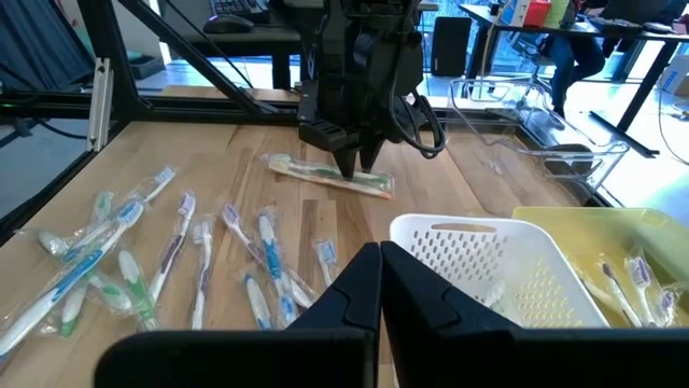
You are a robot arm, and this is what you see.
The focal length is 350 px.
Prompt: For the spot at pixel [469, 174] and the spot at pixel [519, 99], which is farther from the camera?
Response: the spot at pixel [519, 99]

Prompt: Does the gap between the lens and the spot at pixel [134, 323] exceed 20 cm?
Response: yes

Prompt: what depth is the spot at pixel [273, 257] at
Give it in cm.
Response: ~36.8 cm

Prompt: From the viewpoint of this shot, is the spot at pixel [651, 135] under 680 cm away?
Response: yes

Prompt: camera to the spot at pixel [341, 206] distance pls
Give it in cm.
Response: ~46.4 cm

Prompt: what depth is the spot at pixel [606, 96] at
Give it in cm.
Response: ~334.7 cm

